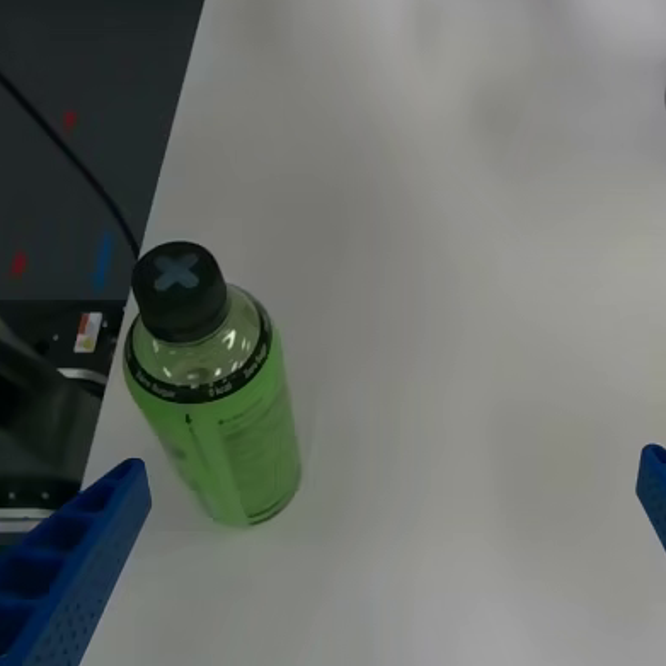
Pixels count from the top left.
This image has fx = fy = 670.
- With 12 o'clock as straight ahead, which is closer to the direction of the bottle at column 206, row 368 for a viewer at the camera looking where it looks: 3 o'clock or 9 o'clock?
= 9 o'clock
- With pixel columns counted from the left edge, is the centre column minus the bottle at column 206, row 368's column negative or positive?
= positive
